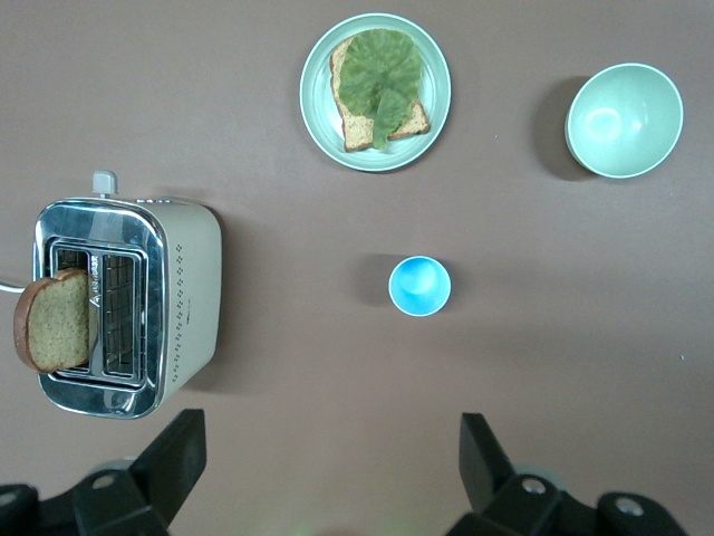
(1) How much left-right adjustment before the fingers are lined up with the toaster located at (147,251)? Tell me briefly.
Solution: I'd say 21.9cm left.
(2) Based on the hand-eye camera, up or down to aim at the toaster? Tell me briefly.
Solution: Head up to aim at the toaster.
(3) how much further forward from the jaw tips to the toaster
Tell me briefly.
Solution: Approximately 30.5cm.
